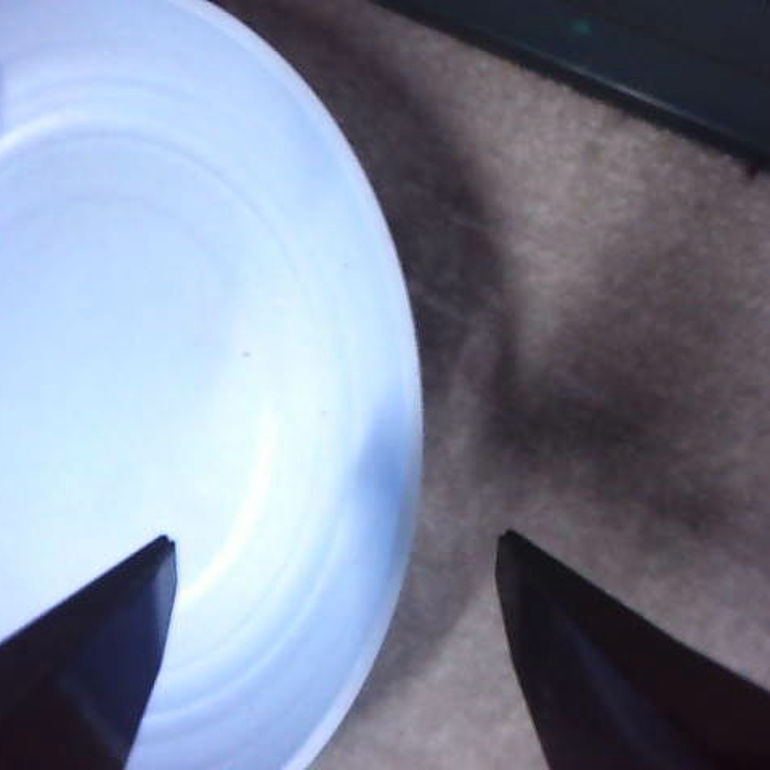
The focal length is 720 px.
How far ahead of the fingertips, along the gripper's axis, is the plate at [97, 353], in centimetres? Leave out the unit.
7
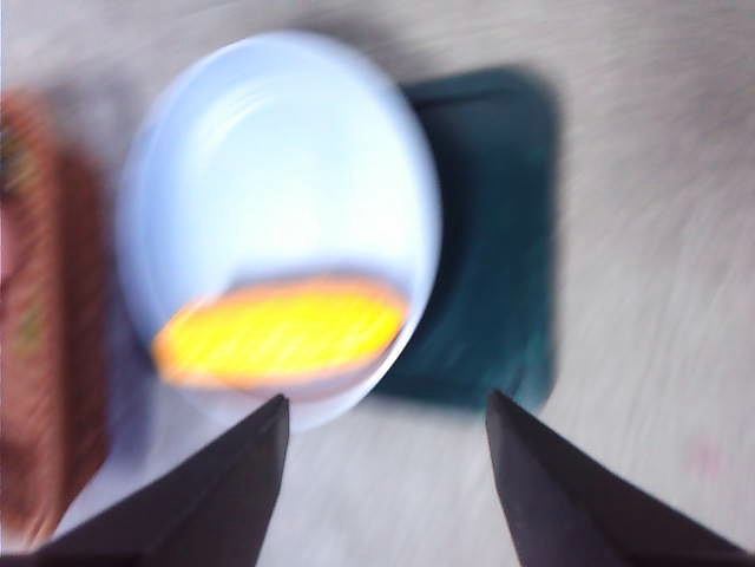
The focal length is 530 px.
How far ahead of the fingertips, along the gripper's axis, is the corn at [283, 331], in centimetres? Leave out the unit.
12
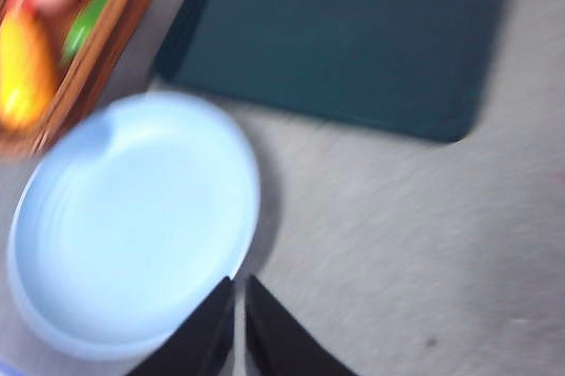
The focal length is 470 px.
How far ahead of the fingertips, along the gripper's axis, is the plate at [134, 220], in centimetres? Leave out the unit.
23
